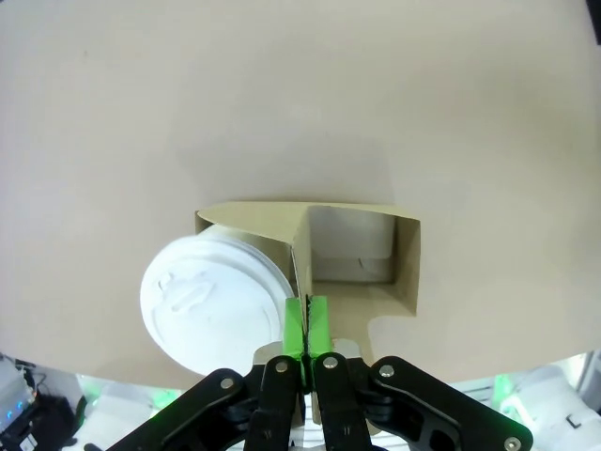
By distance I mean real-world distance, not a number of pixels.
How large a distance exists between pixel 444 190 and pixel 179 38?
13.11 inches

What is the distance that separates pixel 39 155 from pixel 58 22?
18.9 centimetres

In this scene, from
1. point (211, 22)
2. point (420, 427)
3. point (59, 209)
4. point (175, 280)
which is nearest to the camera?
point (420, 427)

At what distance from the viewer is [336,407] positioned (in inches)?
3.56

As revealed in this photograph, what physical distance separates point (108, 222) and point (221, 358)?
0.259 meters

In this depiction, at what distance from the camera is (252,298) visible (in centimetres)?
19.1

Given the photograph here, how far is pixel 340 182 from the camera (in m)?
0.341

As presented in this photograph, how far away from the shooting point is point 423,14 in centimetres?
30.2

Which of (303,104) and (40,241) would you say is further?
(40,241)

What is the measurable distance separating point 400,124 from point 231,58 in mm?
189

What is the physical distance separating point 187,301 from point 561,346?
487 mm

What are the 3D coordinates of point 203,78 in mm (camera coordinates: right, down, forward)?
(-103, -161, 327)

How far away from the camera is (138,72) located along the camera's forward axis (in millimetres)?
328

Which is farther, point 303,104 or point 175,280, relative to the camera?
point 303,104

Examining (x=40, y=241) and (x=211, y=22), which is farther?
(x=40, y=241)

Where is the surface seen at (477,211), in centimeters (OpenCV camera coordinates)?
(19.4, -2.0, 33.8)

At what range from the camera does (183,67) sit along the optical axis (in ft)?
1.067

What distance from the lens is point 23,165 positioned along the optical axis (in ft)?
1.159

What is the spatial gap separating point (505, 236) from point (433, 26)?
9.76 inches

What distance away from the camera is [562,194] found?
1.075ft

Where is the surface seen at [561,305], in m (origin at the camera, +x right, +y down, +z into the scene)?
(0.348, 0.101, 0.352)

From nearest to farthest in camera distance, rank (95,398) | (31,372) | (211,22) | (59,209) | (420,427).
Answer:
(420,427) → (211,22) → (59,209) → (95,398) → (31,372)

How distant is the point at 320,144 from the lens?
0.335 m
